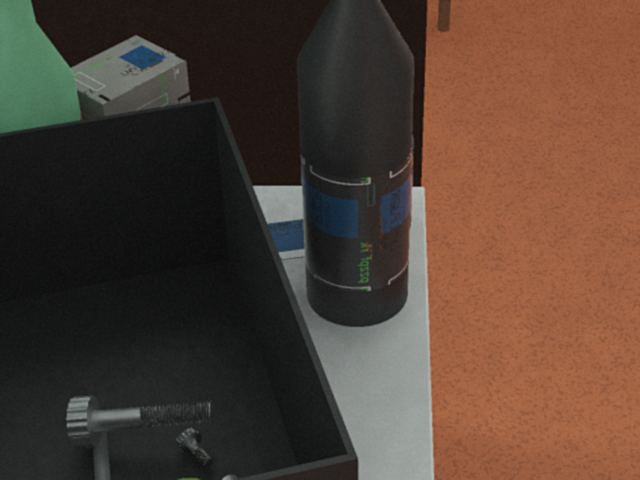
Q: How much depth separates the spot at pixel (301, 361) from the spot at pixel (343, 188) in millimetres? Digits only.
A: 137
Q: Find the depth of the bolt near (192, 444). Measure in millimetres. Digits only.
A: 923
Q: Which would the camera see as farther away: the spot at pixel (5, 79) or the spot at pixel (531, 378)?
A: spot at pixel (531, 378)
